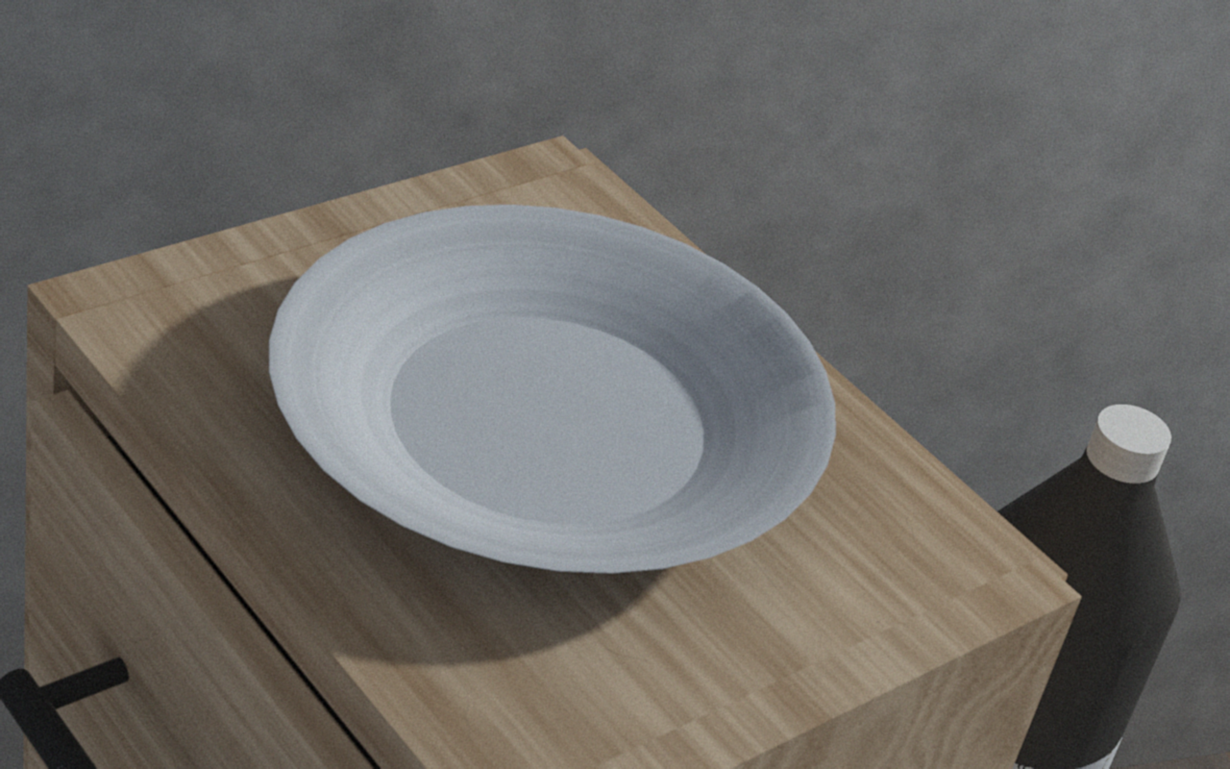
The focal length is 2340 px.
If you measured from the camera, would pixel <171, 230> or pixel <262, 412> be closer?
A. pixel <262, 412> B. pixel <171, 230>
A
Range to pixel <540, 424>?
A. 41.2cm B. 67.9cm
B
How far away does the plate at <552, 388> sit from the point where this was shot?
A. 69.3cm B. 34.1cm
A
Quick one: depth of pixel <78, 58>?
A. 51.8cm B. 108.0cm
B
